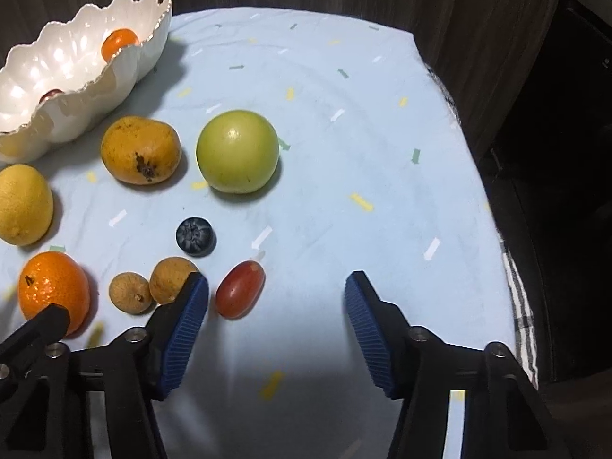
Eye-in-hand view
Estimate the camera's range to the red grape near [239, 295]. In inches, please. about 5.1 in
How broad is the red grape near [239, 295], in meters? about 0.019 m
